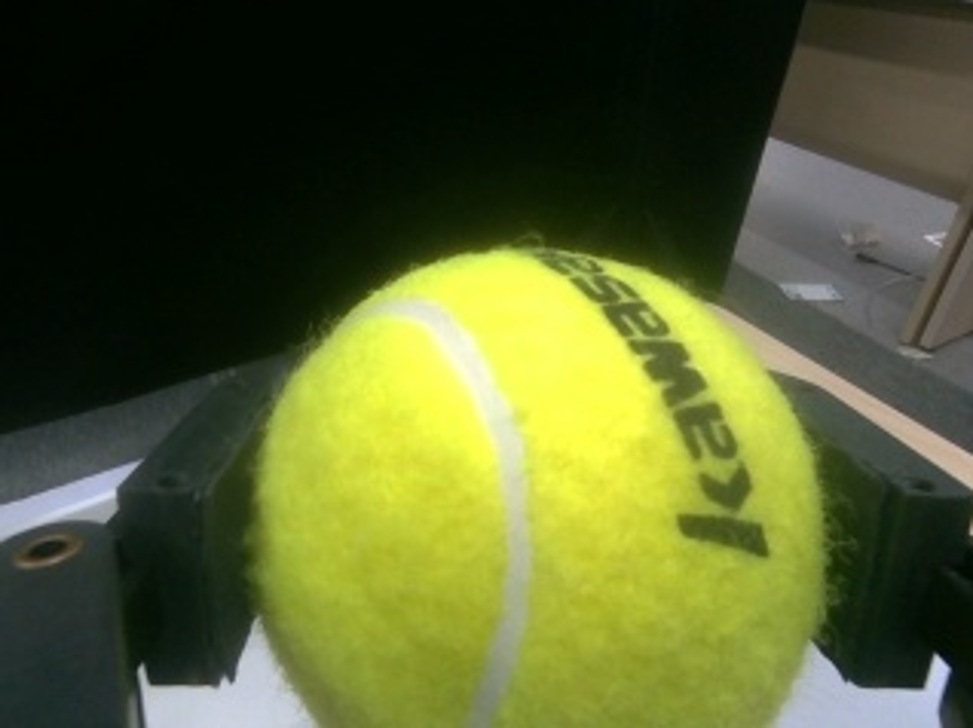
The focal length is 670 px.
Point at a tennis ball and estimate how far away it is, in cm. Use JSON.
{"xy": [536, 533], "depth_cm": 5.5}
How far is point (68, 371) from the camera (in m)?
1.09
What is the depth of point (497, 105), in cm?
111.6
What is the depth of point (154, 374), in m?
1.18
